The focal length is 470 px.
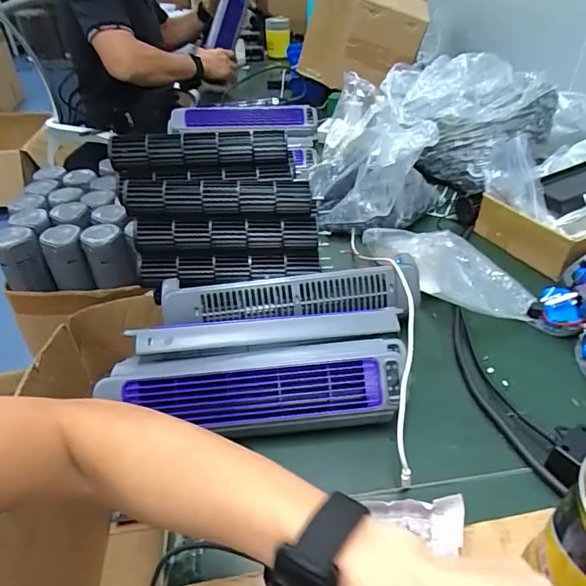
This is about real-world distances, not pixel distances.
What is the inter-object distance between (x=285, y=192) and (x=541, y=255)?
0.37 metres

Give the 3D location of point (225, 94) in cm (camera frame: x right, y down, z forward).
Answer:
(-17.6, -51.9, 122.4)

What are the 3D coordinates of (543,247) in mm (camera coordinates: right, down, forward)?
(348, -63, 645)

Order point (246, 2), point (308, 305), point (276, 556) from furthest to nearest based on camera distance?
point (246, 2), point (308, 305), point (276, 556)

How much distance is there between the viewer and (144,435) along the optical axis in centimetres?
28.2

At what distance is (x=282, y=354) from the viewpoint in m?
0.47

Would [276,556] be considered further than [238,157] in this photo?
No

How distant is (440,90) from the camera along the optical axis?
732mm

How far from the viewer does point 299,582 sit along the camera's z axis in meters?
0.24

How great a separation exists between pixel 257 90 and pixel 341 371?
948 millimetres

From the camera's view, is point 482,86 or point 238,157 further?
point 482,86

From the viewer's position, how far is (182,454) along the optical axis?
0.27 metres

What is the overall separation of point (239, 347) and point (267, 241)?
0.16 meters

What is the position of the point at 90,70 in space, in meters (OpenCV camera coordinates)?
(-0.548, -0.600, 1.274)

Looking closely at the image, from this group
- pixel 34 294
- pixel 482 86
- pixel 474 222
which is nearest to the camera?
pixel 474 222

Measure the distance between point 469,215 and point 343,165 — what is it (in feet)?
0.72

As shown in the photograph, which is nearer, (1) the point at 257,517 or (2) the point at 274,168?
(1) the point at 257,517

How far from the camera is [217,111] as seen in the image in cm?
89.4

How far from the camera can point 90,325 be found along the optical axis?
3.000 feet

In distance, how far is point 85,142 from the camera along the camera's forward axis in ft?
4.28

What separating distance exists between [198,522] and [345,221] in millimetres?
522

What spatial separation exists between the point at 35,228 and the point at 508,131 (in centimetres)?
91.2

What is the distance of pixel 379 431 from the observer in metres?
0.46
